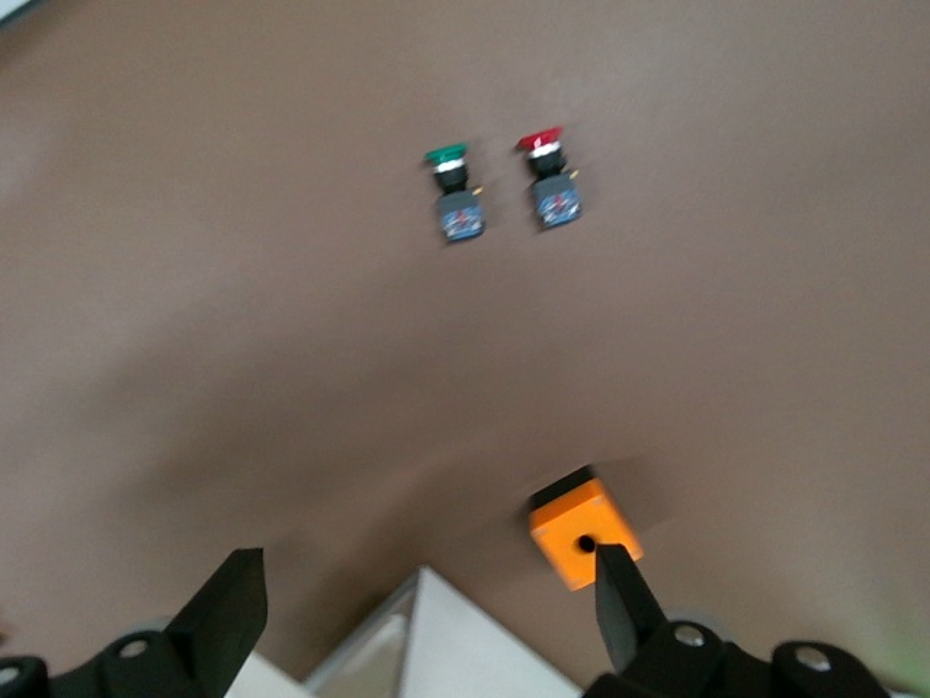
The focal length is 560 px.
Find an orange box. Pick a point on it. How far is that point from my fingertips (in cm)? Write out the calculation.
Where the fingertips would meet: at (431, 556), depth: about 16.4 cm
Orange box: at (576, 516), depth: about 51.9 cm
Forward = object depth - fingertip depth = 51.9 - 16.4 = 35.5 cm
Right of the fingertips: about 11.0 cm
Down from the fingertips: about 9.3 cm
Distance = sqrt(forward^2 + right^2 + down^2) = sqrt(35.5^2 + 11.0^2 + 9.3^2) = 38.3 cm
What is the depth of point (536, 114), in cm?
48.7
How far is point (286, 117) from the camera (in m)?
0.499
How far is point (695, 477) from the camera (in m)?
0.570
